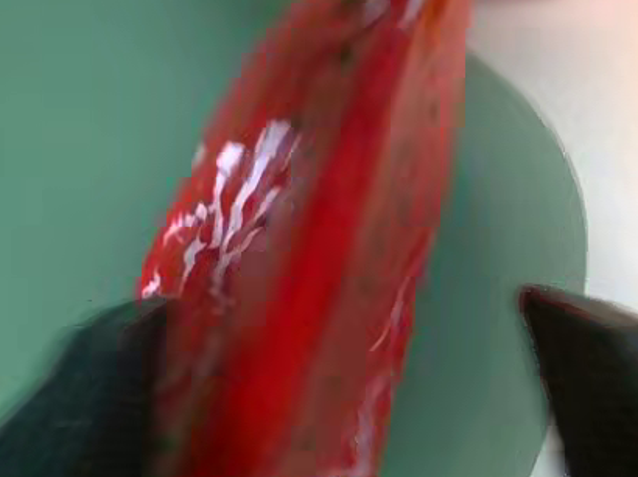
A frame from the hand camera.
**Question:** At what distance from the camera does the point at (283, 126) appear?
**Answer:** 0.103 meters

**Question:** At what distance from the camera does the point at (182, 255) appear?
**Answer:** 0.114 meters

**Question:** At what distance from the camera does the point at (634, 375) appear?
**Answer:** 0.074 meters

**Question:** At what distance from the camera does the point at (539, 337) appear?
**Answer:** 0.096 meters

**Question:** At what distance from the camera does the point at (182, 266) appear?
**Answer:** 0.112 meters

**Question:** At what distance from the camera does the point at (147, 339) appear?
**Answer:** 0.084 meters

